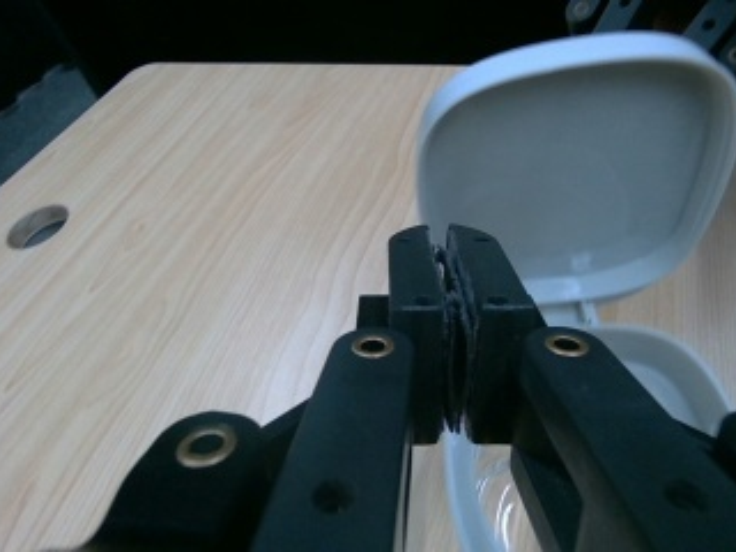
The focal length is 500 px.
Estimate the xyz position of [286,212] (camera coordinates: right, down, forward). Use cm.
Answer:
(-5.7, -4.5, 36.0)

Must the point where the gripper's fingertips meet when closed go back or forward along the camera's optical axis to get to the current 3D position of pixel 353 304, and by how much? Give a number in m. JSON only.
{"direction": "forward", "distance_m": 0.185}

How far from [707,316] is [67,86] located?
6.033 feet

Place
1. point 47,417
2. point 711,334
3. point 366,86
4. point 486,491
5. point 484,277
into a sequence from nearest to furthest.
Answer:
point 484,277
point 486,491
point 711,334
point 47,417
point 366,86

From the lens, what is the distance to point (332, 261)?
322mm

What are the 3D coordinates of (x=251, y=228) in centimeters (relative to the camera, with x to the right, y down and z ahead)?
(-8.1, -3.3, 35.6)

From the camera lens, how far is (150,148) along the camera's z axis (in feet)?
1.47

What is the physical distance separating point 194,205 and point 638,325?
0.31 metres

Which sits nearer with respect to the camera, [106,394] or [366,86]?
[106,394]

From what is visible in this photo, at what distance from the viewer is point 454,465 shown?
0.22m

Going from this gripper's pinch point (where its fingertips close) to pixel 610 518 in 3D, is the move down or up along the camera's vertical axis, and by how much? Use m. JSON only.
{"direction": "down", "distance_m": 0.019}

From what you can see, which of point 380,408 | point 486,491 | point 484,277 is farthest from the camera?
point 486,491

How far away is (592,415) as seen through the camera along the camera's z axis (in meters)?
0.06

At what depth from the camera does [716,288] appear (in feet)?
0.85

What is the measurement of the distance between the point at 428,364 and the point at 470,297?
0.01m

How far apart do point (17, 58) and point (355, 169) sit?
5.021 ft

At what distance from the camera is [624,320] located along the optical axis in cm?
25.9

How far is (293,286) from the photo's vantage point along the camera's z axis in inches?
12.39

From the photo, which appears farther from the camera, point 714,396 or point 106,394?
point 106,394

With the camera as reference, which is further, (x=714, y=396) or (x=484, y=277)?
(x=714, y=396)

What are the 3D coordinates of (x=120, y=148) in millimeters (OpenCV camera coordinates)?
(-219, -114, 456)

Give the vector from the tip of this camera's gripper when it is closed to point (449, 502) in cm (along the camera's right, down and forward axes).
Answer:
(1.8, 9.3, 10.5)

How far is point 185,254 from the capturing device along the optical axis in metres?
0.35

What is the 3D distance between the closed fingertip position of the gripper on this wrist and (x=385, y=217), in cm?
23.2

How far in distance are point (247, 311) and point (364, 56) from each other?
0.58 m

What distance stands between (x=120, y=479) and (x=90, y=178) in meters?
0.28

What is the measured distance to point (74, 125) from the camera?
49.7 centimetres
